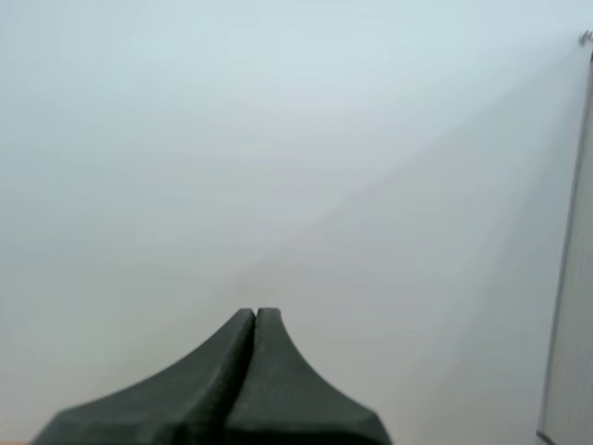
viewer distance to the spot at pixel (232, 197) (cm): 49.9
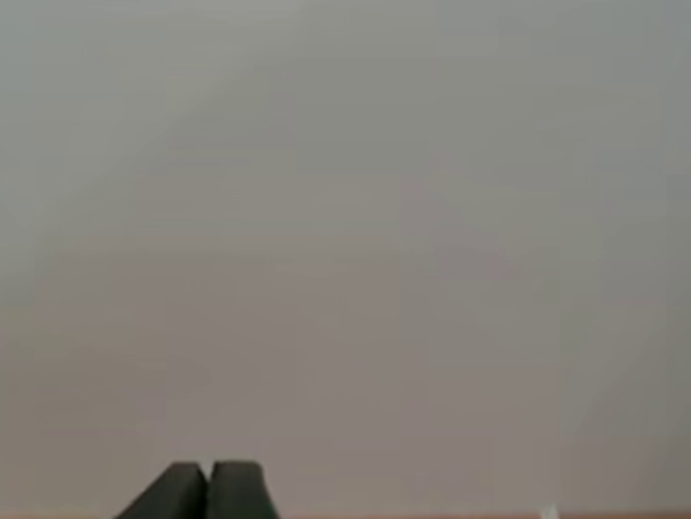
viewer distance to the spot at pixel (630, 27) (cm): 45.2
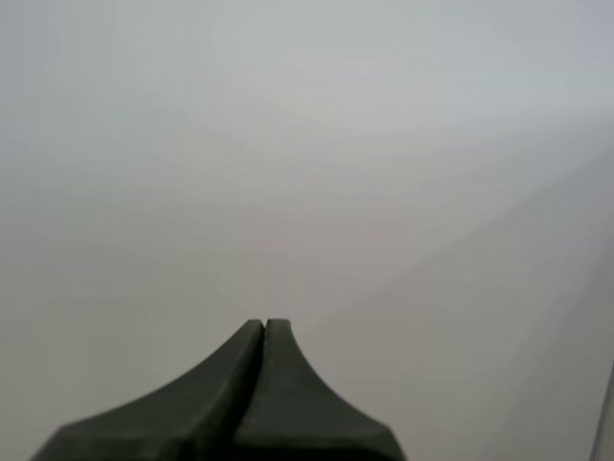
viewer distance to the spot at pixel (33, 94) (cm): 37.3
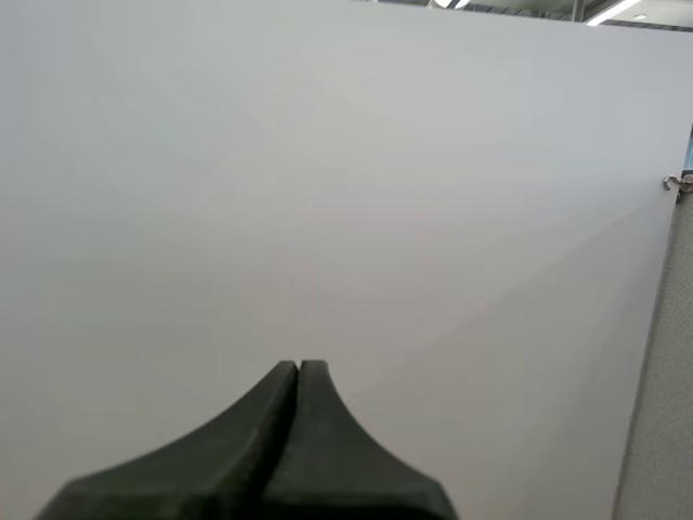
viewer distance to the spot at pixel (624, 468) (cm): 54.5
